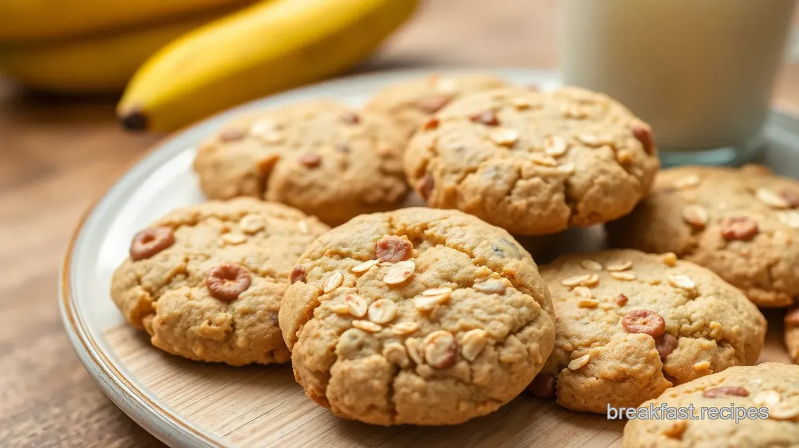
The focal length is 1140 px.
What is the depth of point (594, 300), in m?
0.31
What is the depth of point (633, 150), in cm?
33.5
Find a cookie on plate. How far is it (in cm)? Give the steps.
Pixel: (416, 318)
Edge pixels: (279, 321), (550, 314)
Size in the image = sqrt((550 - 279)^2 + (321 - 314)^2) = 271 px
Actual size ≈ 6.8 cm
Distance = focal length * actual size / size in the image = 1140 * 6.8 / 271 = 28.6 cm
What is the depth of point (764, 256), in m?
0.33
